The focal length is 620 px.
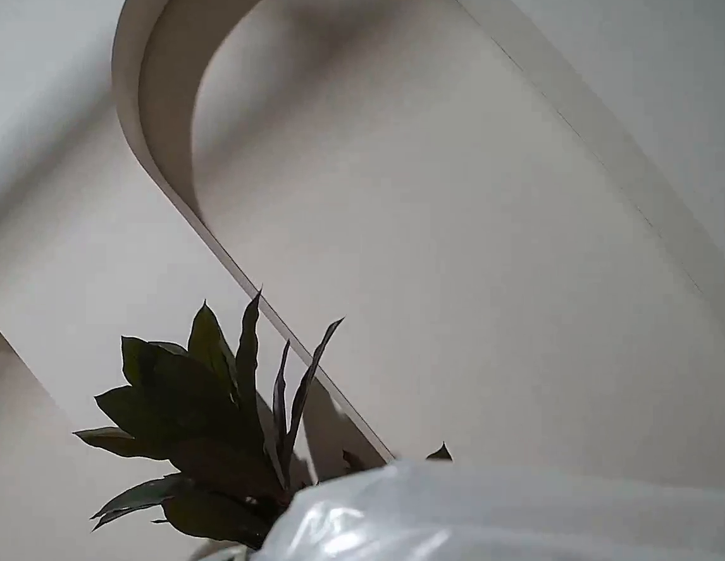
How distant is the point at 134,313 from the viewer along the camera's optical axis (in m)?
1.272

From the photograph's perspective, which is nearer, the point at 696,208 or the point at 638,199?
the point at 696,208

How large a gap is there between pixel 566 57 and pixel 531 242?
0.397 metres

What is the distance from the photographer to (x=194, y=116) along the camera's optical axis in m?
1.498

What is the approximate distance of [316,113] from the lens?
149.7cm

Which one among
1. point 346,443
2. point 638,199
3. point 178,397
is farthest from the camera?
point 638,199

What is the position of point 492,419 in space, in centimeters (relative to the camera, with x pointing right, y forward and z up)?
(31.4, 145.8, -31.5)

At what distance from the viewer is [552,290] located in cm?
147.5

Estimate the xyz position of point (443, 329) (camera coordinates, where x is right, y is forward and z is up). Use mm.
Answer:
(195, 1469, -105)

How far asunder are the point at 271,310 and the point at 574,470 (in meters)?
0.805

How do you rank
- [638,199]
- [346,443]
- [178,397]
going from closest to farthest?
1. [178,397]
2. [346,443]
3. [638,199]

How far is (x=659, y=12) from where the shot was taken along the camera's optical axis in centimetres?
133.4

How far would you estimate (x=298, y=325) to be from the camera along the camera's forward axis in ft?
4.820

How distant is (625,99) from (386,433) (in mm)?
871

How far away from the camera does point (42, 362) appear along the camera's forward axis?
1.260 meters

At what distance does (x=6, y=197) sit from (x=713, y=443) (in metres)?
1.727

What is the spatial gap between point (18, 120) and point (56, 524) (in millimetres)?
995

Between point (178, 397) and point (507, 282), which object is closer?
point (178, 397)

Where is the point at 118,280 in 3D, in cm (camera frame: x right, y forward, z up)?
(-51.4, 127.5, 1.6)

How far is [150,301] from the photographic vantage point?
1273 mm

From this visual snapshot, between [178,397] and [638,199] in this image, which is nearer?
[178,397]

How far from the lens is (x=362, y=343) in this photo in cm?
146.8

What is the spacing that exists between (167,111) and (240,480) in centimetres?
93.9
